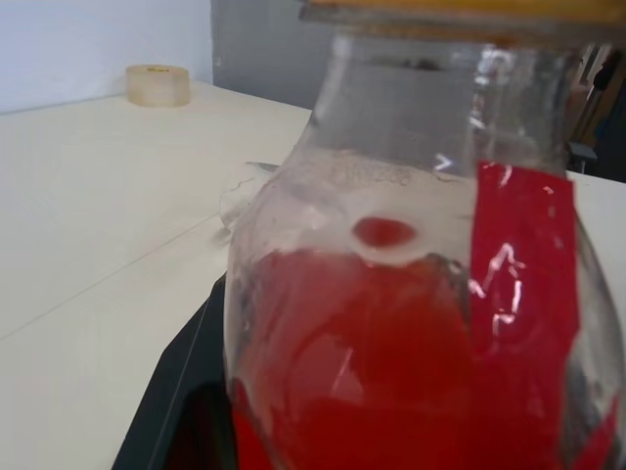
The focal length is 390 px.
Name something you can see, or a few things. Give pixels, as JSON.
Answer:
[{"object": "red label", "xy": [522, 295]}, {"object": "red drink", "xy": [363, 372]}]

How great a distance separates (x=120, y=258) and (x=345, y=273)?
0.19 metres

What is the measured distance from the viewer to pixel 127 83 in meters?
0.58

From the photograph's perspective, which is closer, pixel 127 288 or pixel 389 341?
pixel 389 341

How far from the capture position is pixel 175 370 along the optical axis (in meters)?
0.07

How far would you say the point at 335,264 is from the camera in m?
0.14

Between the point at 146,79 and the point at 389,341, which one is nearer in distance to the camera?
the point at 389,341

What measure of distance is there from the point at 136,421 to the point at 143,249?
23.1 centimetres

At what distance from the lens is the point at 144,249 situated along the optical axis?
0.27 metres

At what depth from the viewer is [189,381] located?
0.06 meters

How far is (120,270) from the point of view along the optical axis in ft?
0.82

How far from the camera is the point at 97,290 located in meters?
0.23

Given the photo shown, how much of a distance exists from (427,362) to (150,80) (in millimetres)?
609

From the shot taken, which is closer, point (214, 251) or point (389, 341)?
point (389, 341)

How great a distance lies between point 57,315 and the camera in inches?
8.38

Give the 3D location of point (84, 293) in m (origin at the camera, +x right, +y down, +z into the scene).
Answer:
(-0.136, 0.033, 0.230)

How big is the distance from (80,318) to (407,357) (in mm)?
198

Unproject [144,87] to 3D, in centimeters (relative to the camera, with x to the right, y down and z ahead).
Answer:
(-24.9, -22.7, 57.1)
